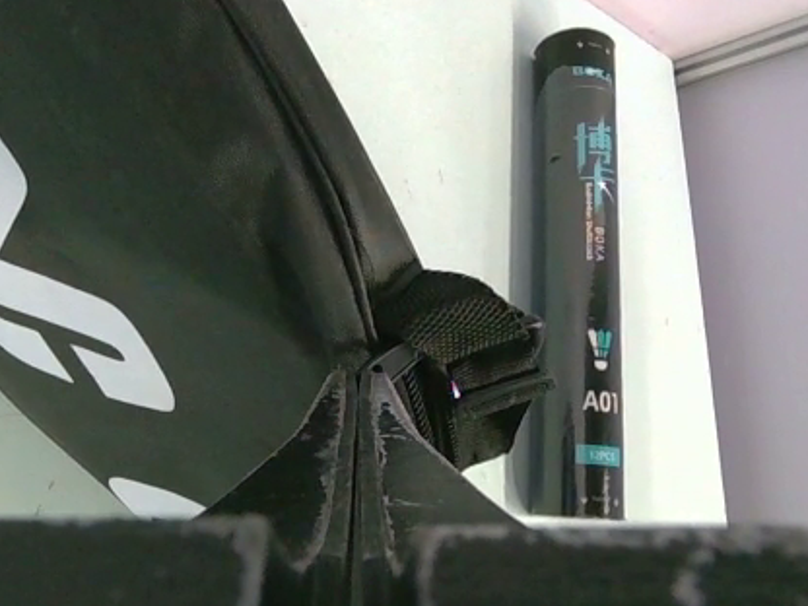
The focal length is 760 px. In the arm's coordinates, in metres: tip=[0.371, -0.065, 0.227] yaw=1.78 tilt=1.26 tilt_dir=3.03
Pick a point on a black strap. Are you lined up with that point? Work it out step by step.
Black strap: at (474, 381)
Where the gripper would land if lowered straight down: (222, 403)
Gap right in the image ≈ 0.020 m
Gap up in the image ≈ 0.001 m
Image right, in the arm's axes = (cos(yaw), sin(yaw)) = (cos(1.78), sin(1.78)) = (-0.208, 0.978)
Image up, in the arm's axes = (-sin(yaw), cos(yaw)) = (-0.978, -0.208)
Move = gap right · image right + gap up · image up = 0.020 · (-0.208, 0.978) + 0.001 · (-0.978, -0.208) = (-0.005, 0.019) m
Goal = tip + move = (0.371, -0.065) + (-0.005, 0.019) = (0.366, -0.046) m
Distance to move = √((-0.005)² + 0.019²) = 0.01965 m
Lined up (within 0.02 m)? 0.01965 < 0.02, so yes
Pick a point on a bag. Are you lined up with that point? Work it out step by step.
Bag: at (26, 67)
Where the gripper would land if lowered straight down: (222, 403)
Gap right in the image ≈ -0.058 m
Gap up in the image ≈ 0.060 m
Image right, in the arm's axes = (cos(yaw), sin(yaw)) = (cos(1.78), sin(1.78)) = (-0.208, 0.978)
Image up, in the arm's axes = (-sin(yaw), cos(yaw)) = (-0.978, -0.208)
Move = gap right · image right + gap up · image up = -0.058 · (-0.208, 0.978) + 0.060 · (-0.978, -0.208) = (-0.047, -0.069) m
Goal = tip + move = (0.371, -0.065) + (-0.047, -0.069) = (0.324, -0.134) m
Distance to move = √((-0.047)² + (-0.069)²) = 0.083 m
Lined up (within 0.02 m)? 0.083 ≥ 0.02, so no
